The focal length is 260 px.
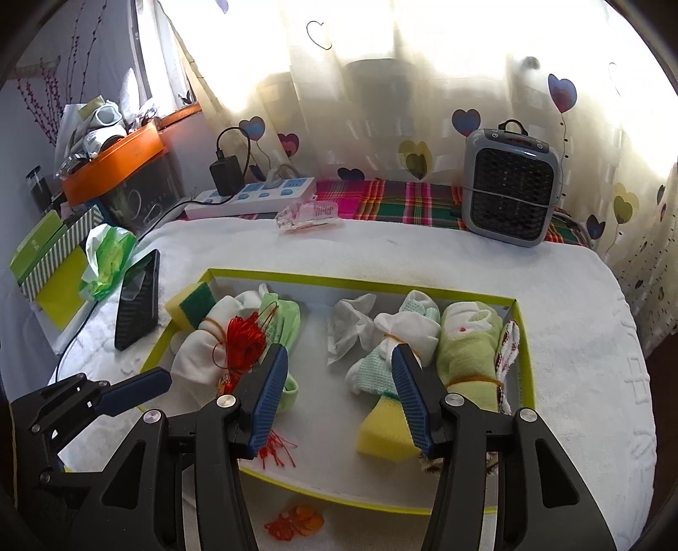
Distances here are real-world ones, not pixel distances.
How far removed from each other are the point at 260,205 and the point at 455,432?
40.0cm

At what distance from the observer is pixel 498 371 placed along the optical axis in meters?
0.125

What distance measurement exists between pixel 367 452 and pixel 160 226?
0.575m

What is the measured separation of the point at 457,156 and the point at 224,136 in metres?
0.393

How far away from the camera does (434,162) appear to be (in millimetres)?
367

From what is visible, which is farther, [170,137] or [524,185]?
[170,137]

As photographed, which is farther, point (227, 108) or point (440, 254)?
point (227, 108)

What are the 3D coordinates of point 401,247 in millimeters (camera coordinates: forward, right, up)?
(284, 72, 41)

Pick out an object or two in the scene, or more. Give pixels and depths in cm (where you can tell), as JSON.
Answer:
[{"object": "green-rimmed tray", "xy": [380, 288], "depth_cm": 19.7}, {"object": "orange trinket", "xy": [297, 519]}]

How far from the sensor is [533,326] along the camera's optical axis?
0.180m

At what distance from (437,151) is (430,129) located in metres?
0.039

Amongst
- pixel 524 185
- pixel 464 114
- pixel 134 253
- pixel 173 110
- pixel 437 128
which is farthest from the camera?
pixel 173 110

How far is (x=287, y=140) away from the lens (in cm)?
41.9

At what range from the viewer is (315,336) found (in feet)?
0.672

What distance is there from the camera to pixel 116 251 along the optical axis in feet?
1.062

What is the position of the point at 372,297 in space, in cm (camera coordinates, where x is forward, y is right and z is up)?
(19.7, 2.7, -1.0)

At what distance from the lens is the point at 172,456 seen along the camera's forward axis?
0.056 meters

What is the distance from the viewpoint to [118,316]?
0.250 metres
